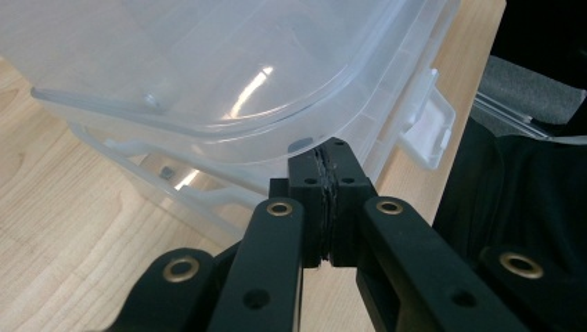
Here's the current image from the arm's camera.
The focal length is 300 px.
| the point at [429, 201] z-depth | 29 centimeters. |
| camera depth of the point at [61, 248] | 23 centimeters. |
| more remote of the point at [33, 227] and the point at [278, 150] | The point at [33, 227]. |
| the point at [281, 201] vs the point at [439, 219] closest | The point at [281, 201]. |
